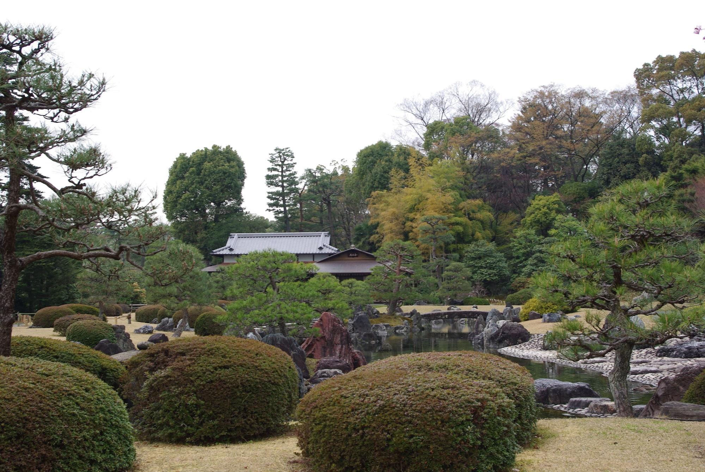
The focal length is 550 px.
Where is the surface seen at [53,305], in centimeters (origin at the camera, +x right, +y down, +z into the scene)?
(-1115, 258, 2067)

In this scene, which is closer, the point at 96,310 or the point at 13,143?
the point at 13,143

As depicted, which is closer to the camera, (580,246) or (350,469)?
(350,469)

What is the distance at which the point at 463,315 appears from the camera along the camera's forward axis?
2336cm

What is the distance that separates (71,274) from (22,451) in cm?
1998

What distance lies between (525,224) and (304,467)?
1134 inches

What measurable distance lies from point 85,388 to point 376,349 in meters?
12.8

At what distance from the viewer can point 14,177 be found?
216 inches

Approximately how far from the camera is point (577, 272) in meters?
5.81

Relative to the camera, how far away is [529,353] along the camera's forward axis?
14070 mm

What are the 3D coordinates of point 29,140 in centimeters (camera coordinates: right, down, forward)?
(-311, -92, 533)

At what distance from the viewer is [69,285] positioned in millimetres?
21375

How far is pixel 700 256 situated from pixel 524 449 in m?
3.07

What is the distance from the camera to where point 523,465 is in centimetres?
388

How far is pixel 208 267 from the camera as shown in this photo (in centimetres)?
3300

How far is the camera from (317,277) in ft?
44.7

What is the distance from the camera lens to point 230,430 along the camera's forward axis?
186 inches

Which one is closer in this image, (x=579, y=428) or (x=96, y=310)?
(x=579, y=428)

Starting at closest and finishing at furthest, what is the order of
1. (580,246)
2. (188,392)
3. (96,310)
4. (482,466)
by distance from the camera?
(482,466) → (188,392) → (580,246) → (96,310)

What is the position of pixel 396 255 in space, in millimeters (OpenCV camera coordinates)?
(1929, 868, 24359)

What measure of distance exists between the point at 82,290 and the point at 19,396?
60.5 feet

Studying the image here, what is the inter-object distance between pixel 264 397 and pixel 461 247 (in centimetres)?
2744

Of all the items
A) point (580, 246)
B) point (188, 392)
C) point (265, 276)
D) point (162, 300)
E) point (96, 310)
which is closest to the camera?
point (188, 392)
